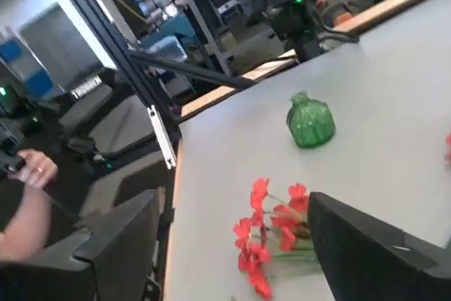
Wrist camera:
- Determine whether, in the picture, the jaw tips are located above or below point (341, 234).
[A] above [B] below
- [A] above
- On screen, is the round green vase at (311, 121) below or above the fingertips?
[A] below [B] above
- [B] above
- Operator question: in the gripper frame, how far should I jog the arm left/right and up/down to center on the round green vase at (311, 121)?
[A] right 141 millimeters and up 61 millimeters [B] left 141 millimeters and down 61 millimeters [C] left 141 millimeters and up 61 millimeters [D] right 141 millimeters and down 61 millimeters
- [D] right 141 millimeters and down 61 millimeters
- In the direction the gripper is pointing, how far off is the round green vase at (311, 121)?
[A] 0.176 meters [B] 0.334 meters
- [B] 0.334 meters
